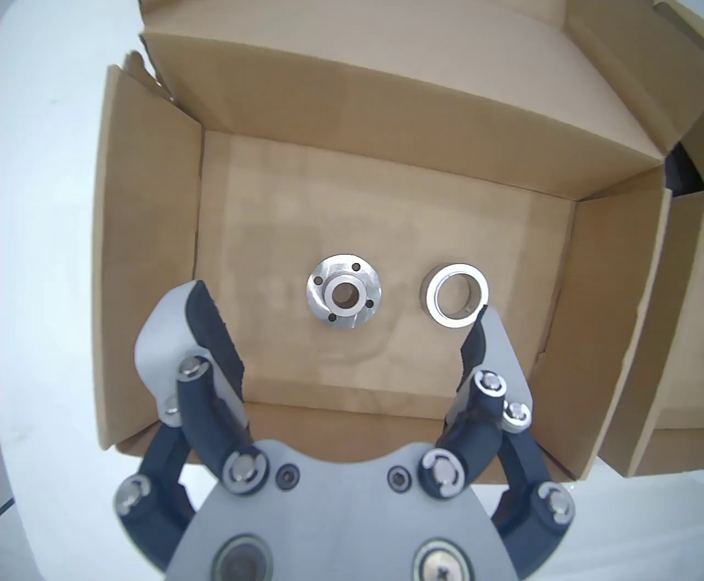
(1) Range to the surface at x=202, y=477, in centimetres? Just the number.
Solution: 22.3
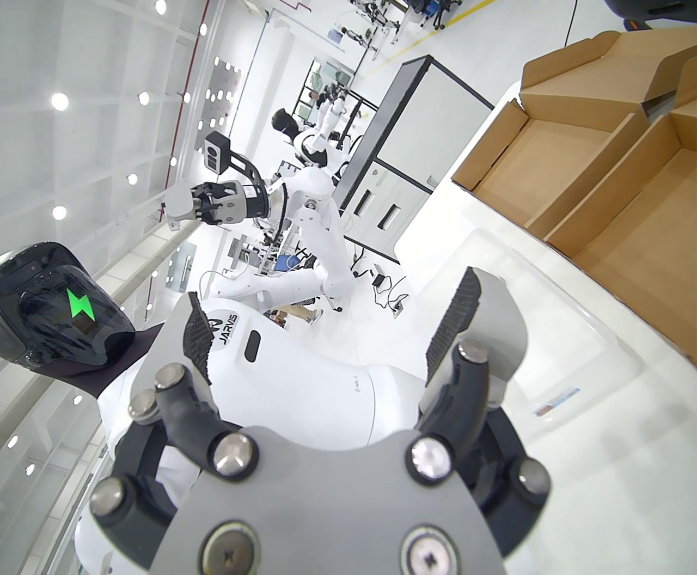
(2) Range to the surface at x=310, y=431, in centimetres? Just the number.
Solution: 42.3
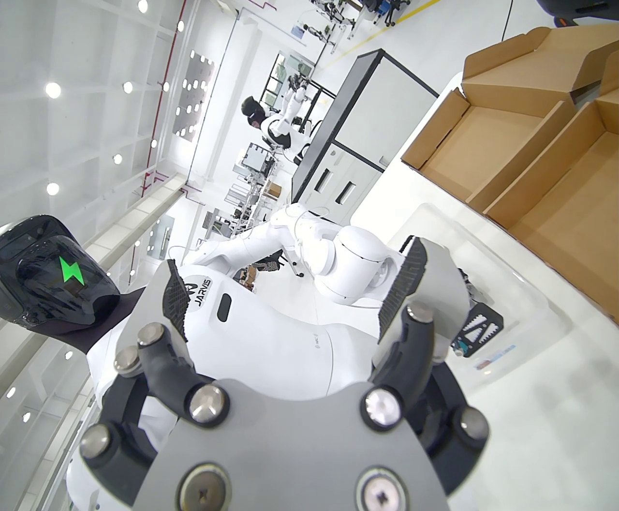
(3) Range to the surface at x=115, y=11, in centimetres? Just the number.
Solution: 274.1
